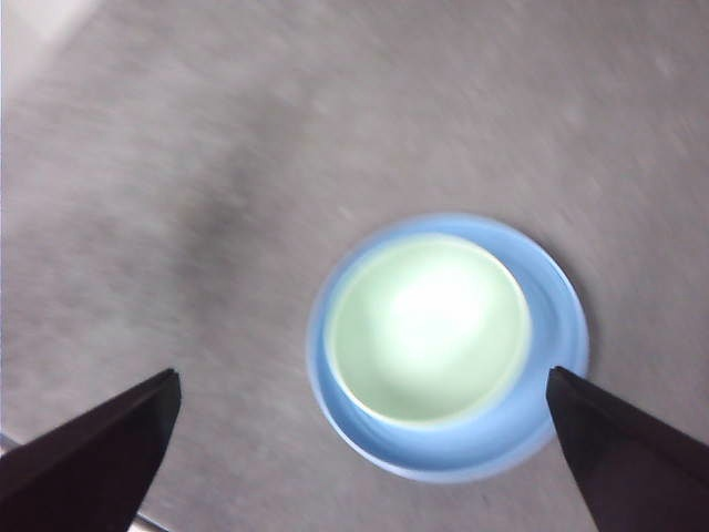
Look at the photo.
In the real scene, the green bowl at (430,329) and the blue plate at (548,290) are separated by 9.4 centimetres, point to point.
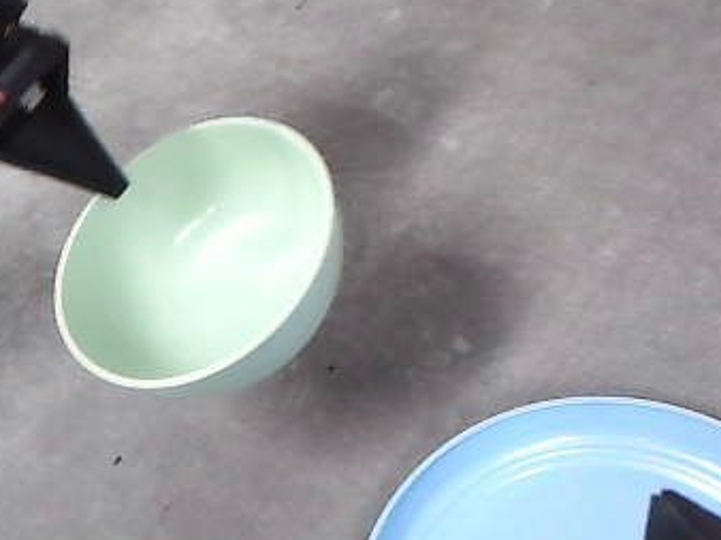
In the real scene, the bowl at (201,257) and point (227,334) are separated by 4.8 centimetres, point to point.
